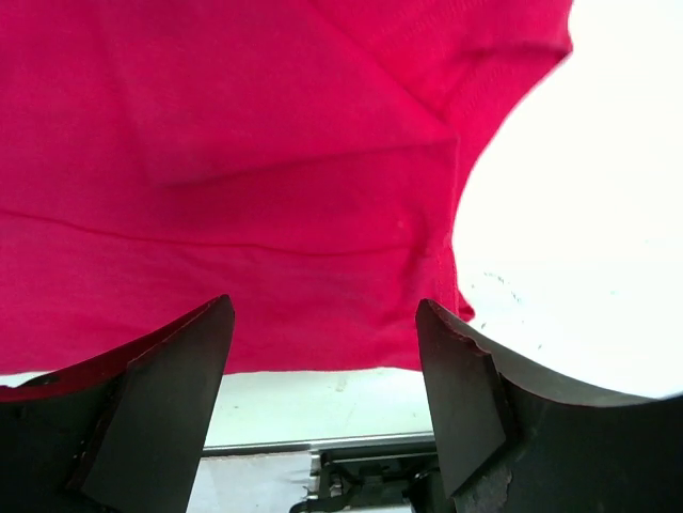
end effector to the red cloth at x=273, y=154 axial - 58 mm
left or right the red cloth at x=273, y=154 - left
